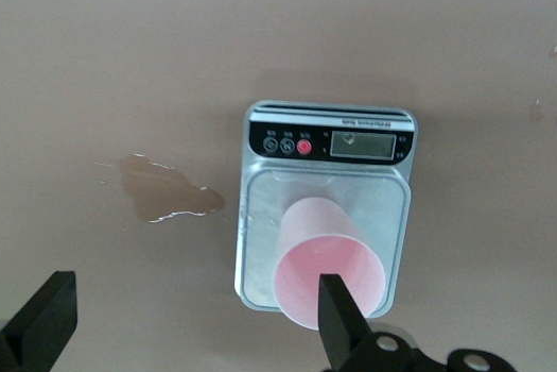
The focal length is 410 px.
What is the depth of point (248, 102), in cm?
36.9
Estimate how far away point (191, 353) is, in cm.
45.2
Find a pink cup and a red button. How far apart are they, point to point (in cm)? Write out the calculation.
Pink cup: pixel (333, 234), depth ≈ 29.0 cm
Red button: pixel (302, 146), depth ≈ 35.5 cm
Difference in the image plane ≈ 6.0 cm
Depth difference = 35.5 - 29.0 = 6.5 cm
Straight-line distance = sqrt(difference in the image plane^2 + depth difference^2) = sqrt(6.0^2 + 6.5^2) = 8.8 cm
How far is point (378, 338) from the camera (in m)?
0.106
